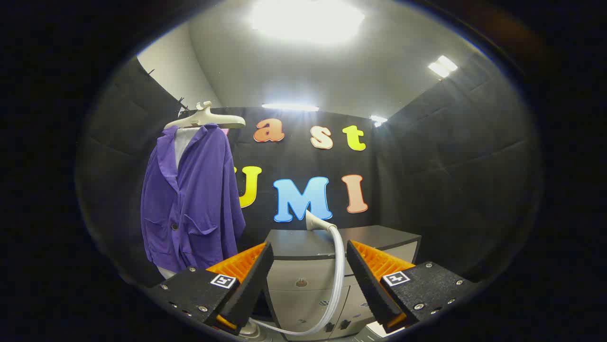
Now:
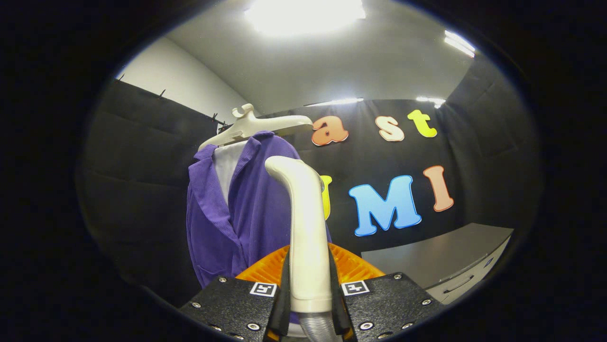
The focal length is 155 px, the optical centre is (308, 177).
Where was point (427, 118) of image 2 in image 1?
[360, 133]
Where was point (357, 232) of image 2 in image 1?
[276, 218]
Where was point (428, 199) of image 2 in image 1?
[343, 200]
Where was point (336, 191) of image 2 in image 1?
[263, 180]
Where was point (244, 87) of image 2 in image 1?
[218, 79]
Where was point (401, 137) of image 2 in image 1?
[329, 146]
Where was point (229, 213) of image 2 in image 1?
[177, 173]
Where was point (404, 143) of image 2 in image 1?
[330, 151]
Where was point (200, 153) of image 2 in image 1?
[166, 130]
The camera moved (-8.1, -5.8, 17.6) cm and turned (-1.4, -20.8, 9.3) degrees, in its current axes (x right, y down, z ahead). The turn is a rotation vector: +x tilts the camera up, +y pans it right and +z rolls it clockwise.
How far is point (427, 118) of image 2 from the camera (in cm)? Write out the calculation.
In image 1: (360, 133)
Lens distortion: too large to triangulate
Estimated depth ≈ 79.3 cm
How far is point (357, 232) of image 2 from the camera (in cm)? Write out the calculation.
In image 1: (276, 218)
Lens distortion: too large to triangulate
Estimated depth ≈ 69.8 cm
